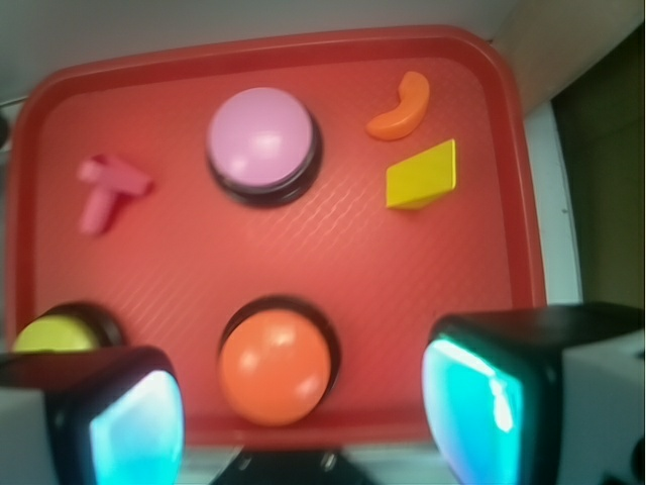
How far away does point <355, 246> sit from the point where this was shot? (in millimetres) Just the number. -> 249
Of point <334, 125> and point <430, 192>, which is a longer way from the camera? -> point <334, 125>
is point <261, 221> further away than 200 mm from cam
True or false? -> True
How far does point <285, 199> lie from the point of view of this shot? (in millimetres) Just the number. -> 247
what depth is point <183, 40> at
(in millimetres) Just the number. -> 257
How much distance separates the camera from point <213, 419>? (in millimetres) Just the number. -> 244
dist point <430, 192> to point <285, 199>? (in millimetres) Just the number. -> 102
